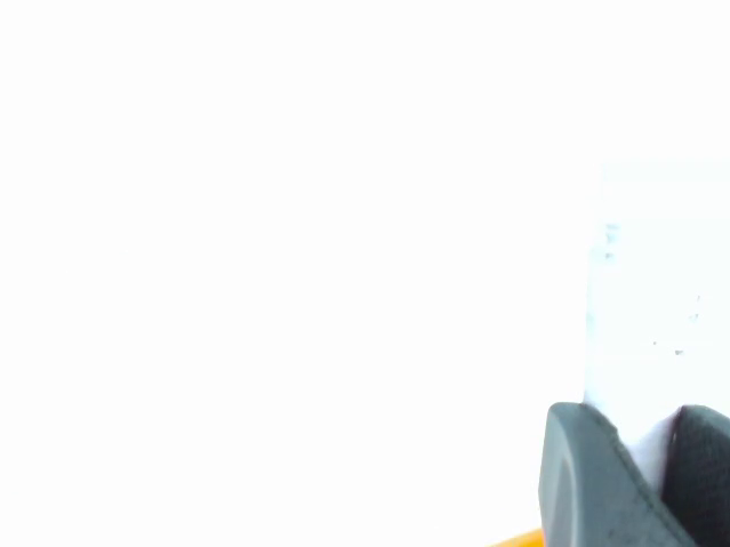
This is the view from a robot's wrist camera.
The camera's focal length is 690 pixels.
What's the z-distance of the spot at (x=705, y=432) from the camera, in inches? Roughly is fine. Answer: about 4 in
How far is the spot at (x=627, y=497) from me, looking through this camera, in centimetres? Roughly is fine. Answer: about 8 cm
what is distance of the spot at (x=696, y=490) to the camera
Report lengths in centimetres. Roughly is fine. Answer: about 10 cm
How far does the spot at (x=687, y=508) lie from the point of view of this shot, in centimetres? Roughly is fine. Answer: about 10 cm
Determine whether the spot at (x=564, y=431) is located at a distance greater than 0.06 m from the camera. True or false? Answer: true
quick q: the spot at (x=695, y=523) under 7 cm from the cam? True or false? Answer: false
